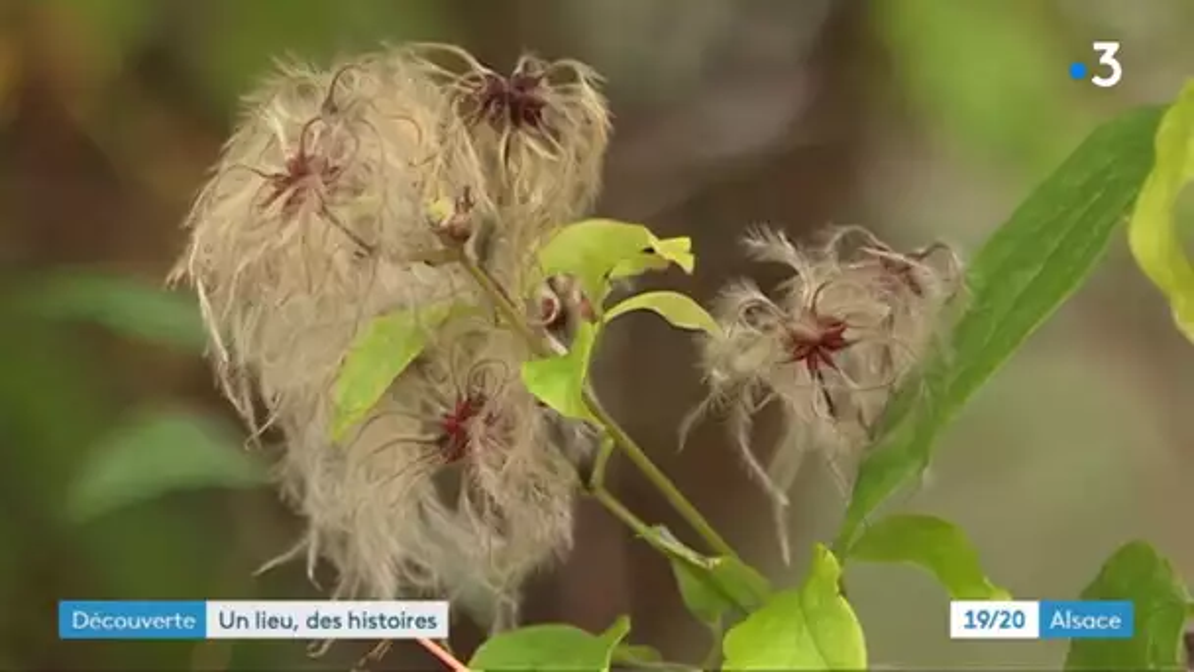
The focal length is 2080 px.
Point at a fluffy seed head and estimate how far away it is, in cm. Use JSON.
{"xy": [821, 346], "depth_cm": 25.1}
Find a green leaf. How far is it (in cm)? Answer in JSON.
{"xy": [1010, 297], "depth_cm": 24.3}
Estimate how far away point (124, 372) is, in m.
0.279
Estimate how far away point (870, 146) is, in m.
0.273
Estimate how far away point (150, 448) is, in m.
0.281
